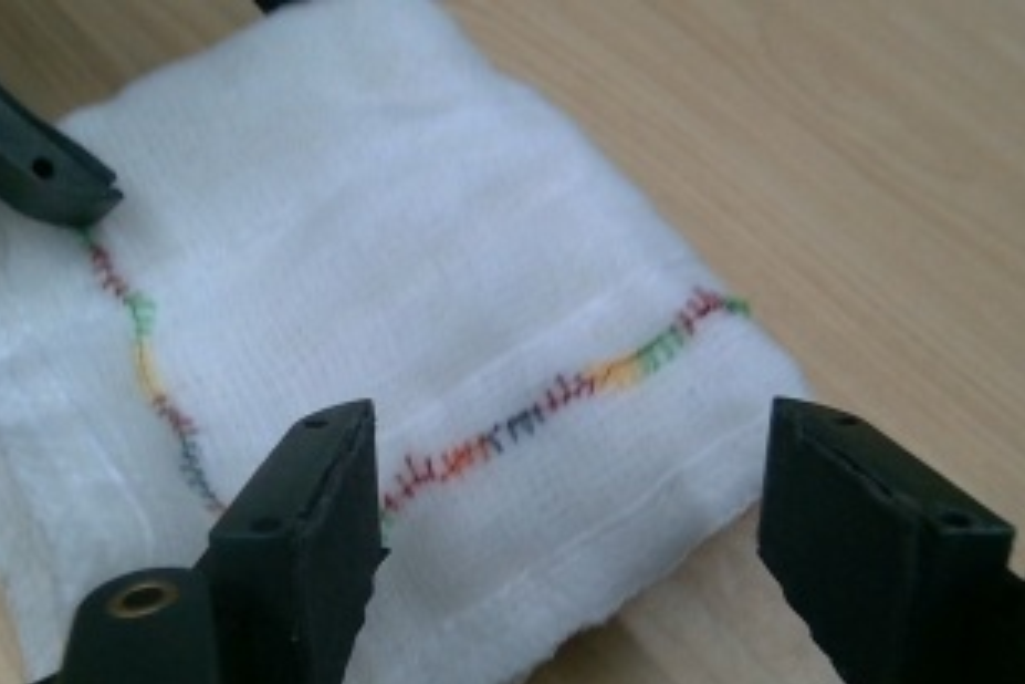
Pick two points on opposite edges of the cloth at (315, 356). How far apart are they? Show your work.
Actual size ≈ 13.0 cm
Endpoints: (17, 622), (572, 128)
Size in the image = √((572 - 17)² + (622 - 128)²) = 743 px
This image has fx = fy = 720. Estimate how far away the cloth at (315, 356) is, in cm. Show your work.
Distance from the camera = focal length · actual size / size in the image = 720 · 13.0 / 743 = 12.6 cm
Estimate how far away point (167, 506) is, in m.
0.101
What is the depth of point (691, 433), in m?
0.116
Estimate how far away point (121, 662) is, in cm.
5.5
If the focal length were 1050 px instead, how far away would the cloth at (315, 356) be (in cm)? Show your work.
Distance from the camera = focal length · actual size / size in the image = 1050 · 13.0 / 743 = 18.4 cm
